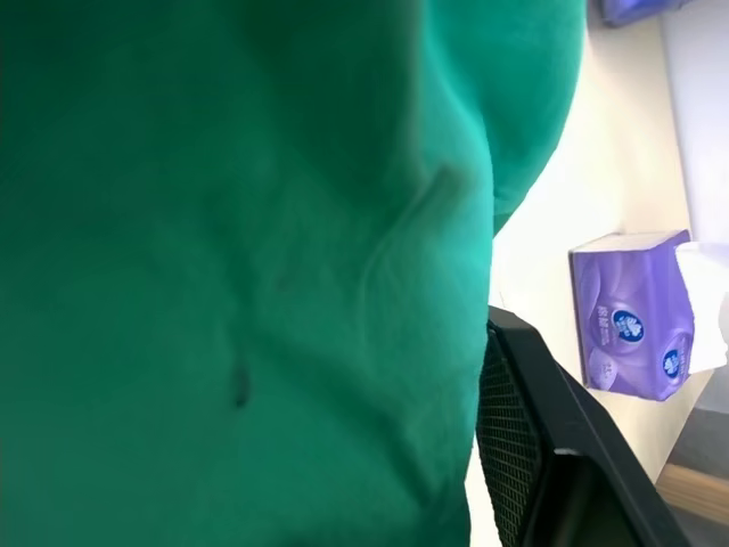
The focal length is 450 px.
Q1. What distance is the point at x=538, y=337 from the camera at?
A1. The point at x=538, y=337 sits about 8.3 cm away.

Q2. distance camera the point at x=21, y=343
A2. Roughly 9.3 cm.

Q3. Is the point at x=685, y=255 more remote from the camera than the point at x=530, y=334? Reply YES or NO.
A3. YES

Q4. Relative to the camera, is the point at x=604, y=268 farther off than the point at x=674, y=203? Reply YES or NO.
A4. NO

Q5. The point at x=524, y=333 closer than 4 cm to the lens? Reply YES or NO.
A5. NO

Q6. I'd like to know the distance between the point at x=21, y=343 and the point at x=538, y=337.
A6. Somewhere around 10.4 cm.

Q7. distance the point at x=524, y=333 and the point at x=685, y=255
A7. Close to 33.5 cm.

